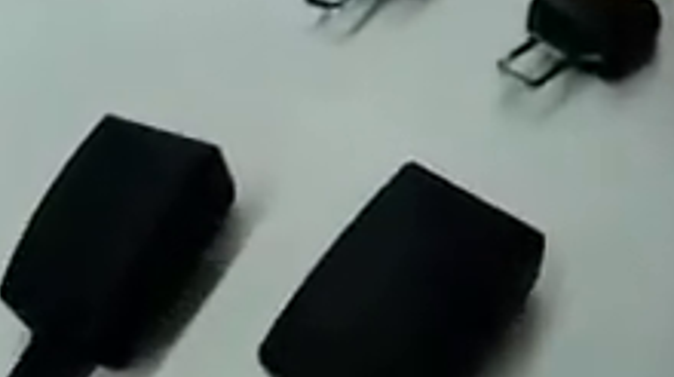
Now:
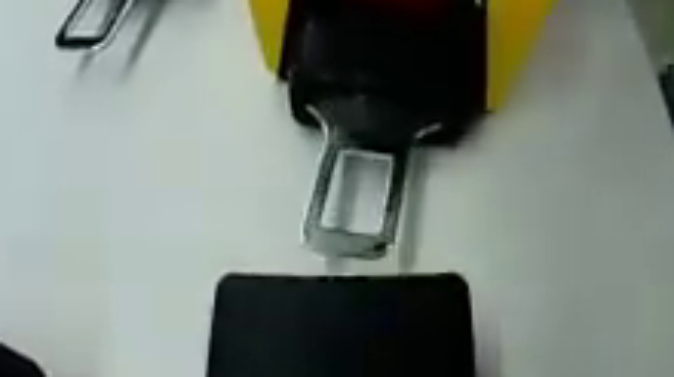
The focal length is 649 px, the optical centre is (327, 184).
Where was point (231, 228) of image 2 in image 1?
[389, 152]
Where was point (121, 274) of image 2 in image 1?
[303, 158]
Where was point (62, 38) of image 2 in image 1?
out of view
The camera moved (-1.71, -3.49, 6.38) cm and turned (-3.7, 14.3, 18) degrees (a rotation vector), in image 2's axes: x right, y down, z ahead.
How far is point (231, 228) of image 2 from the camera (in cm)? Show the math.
Match in image 1: (389, 152)
Lens distortion: small
Corrected for the turn = (389, 152) rotated by (3.7, -14.3, -18) degrees = (209, 117)
Disparity in y = 117 - 228 = -111 px
Pixels from centre = 117 - 184 = -67 px
Depth = (focal length · move down - pixels from centre · move ahead) / disparity = (649 · (-3.49) - (-67) · 6.38) / (-111) = (-2265.01 - (-427.46)) / (-111) = -1837.55 / (-111) = 16.6 cm
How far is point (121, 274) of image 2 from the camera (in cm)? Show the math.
Match in image 1: (303, 158)
Lens distortion: too large to triangulate
Depth by eye ≈ 16.0 cm
